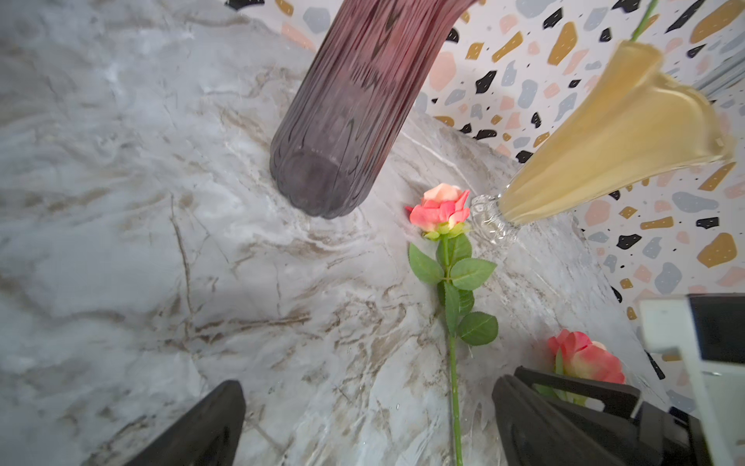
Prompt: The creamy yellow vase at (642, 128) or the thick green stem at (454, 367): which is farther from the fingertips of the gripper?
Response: creamy yellow vase

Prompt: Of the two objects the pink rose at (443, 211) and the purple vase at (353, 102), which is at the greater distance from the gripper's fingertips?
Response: pink rose

